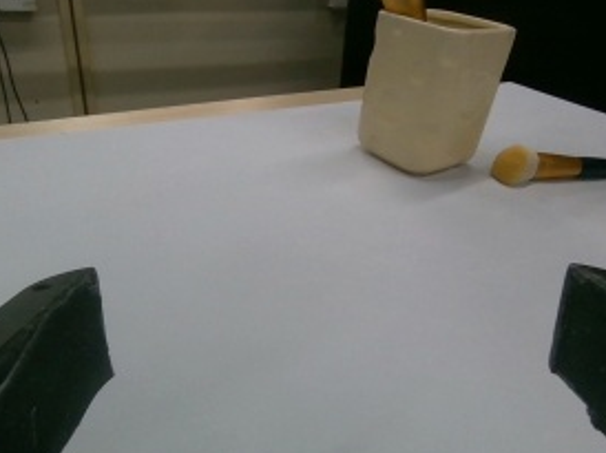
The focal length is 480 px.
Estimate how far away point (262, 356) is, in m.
0.210
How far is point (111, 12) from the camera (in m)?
1.352
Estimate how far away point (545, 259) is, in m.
0.297
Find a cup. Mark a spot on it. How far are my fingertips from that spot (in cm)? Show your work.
Where the fingertips would meet: pixel (325, 281), depth ~ 11.2 cm
Cup: pixel (432, 89), depth ~ 33.6 cm
Ahead = object depth - fingertip depth = 33.6 - 11.2 = 22.4 cm
Right of the fingertips ~ 9.7 cm
Down from the fingertips ~ -12.2 cm
Total distance = sqrt(ahead**2 + right**2 + down**2) = sqrt(22.4**2 + 9.7**2 + (-12.2)**2) = 27.3 cm
